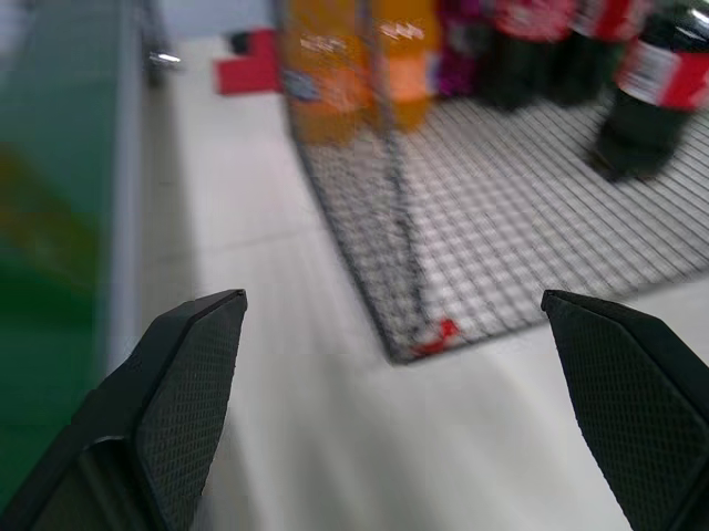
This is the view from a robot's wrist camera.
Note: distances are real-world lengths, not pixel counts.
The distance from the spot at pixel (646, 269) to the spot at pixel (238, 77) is 41 centimeters.
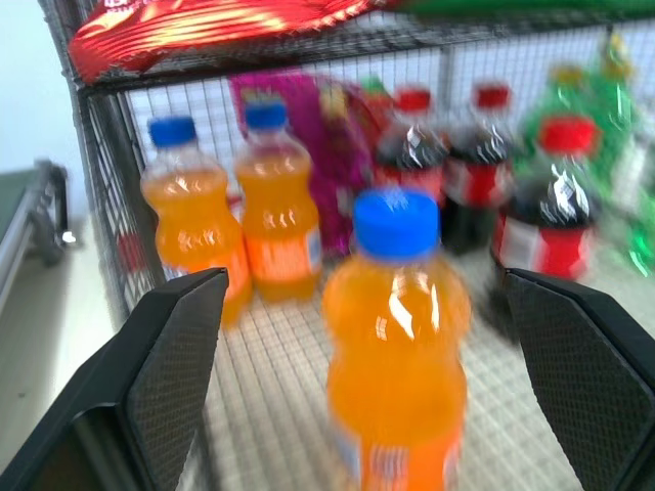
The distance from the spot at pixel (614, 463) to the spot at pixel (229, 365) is 26 centimeters.
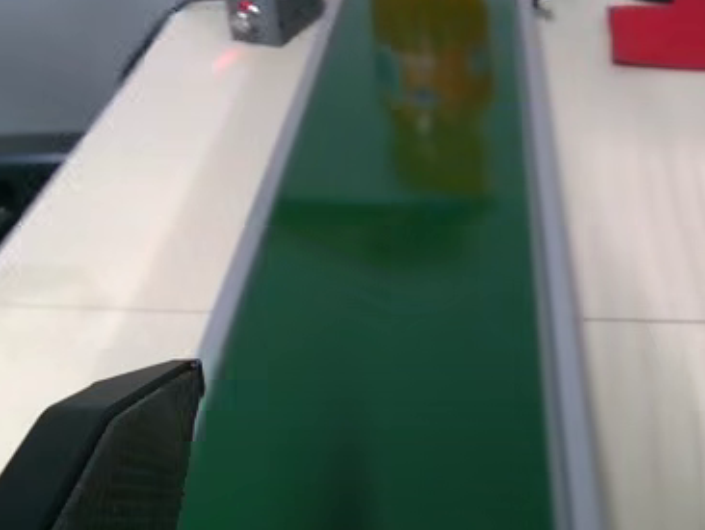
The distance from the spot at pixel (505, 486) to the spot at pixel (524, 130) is 15 centimeters.
